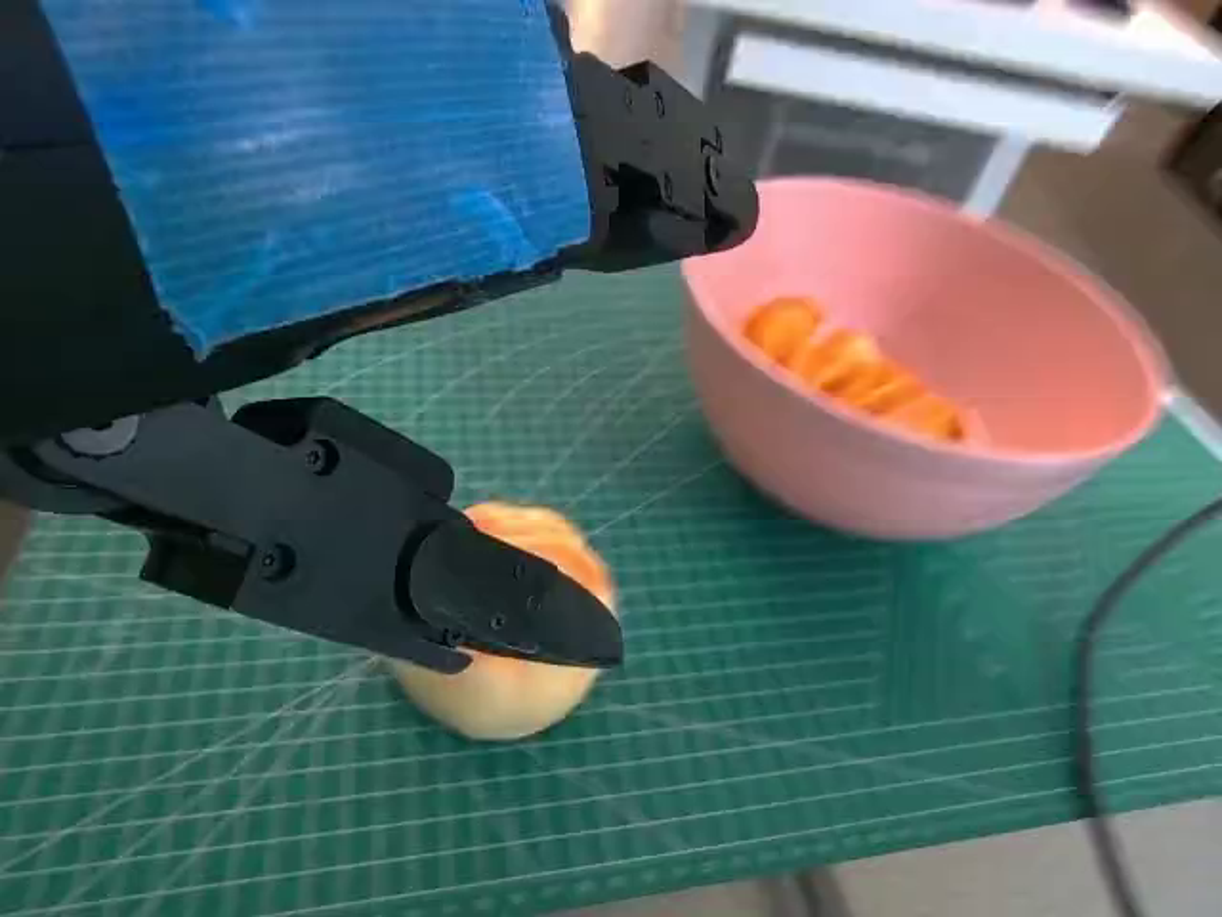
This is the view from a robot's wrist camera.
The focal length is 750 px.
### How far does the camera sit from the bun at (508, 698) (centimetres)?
About 20.5 centimetres.

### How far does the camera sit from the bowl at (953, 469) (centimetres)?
About 22.5 centimetres.

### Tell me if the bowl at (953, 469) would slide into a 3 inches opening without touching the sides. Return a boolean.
False

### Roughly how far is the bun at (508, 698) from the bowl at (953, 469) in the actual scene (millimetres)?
About 147 millimetres.

